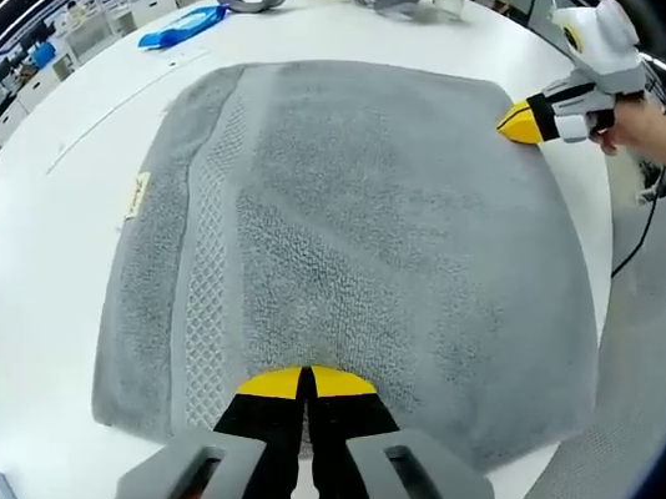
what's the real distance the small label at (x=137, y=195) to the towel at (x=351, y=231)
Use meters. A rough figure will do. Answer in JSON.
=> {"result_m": 0.16}
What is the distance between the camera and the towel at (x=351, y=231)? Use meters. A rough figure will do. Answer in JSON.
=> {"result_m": 0.15}
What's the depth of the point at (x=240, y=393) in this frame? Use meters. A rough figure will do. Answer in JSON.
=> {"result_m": 0.08}
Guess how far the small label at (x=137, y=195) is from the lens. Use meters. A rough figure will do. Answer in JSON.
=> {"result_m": 0.16}
